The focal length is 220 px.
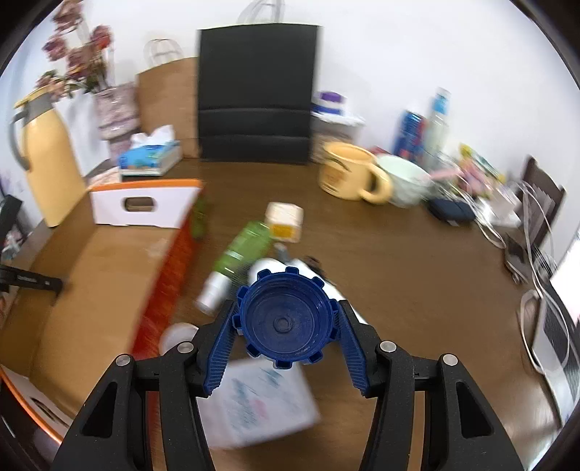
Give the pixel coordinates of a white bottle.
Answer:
(326, 290)

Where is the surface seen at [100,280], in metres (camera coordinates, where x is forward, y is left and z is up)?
(0.220, 0.250, -0.047)

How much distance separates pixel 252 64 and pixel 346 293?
442mm

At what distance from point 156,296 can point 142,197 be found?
0.20 m

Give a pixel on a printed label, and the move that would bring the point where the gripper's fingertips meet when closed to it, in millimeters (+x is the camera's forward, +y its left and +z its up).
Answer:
(257, 402), offset (-6, 21, -70)

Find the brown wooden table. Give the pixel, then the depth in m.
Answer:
(416, 275), 0.267 m

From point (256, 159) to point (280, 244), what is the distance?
11.18 inches

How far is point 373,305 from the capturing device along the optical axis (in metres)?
0.23

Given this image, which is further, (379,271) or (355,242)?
(355,242)

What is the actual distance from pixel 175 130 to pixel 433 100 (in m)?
0.68

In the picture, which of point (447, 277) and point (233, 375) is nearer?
point (233, 375)

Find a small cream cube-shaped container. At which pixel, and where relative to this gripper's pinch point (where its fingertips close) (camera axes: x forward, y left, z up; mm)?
(285, 222), offset (147, 3, 66)

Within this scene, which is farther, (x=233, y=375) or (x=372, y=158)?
(x=372, y=158)

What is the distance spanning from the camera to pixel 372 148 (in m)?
0.54

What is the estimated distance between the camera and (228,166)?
457mm

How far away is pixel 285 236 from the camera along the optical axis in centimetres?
28.9

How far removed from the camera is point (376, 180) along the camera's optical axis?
1.209 feet

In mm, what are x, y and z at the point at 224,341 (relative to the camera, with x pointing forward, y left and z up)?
(88, 27, -41)

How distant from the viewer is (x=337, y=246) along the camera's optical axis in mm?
296

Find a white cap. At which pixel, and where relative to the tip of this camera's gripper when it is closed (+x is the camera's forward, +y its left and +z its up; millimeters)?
(213, 292), offset (77, 72, -9)

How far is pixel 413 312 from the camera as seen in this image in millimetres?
225

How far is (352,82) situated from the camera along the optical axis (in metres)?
0.42
